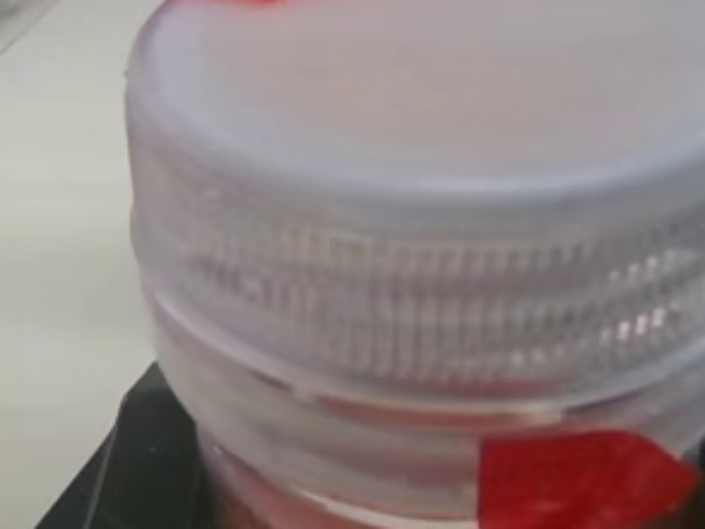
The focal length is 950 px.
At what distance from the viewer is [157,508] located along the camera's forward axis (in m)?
0.062

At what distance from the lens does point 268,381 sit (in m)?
0.055

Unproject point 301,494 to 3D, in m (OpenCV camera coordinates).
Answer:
(-0.003, 0.014, 0.058)

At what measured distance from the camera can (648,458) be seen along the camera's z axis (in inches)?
2.27

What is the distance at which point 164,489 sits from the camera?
63 mm

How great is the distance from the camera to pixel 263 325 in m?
0.054

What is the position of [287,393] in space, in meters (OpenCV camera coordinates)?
(-0.004, 0.007, 0.055)

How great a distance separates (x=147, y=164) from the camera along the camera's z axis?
56 millimetres

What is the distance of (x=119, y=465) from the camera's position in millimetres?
65

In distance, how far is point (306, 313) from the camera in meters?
0.053

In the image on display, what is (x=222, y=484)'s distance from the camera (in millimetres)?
63
